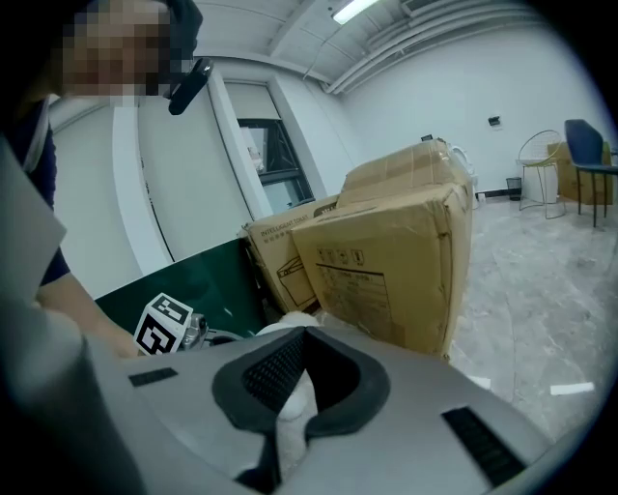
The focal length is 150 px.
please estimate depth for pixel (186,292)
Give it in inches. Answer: ~15.8 in.
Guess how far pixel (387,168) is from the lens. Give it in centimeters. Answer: ~56.1 cm.
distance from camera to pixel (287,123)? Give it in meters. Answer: ~1.478 m.
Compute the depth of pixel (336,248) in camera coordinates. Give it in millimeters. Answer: ~409 mm.
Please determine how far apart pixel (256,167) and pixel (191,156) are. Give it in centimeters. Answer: ~71.7 cm.
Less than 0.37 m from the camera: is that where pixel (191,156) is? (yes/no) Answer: No.
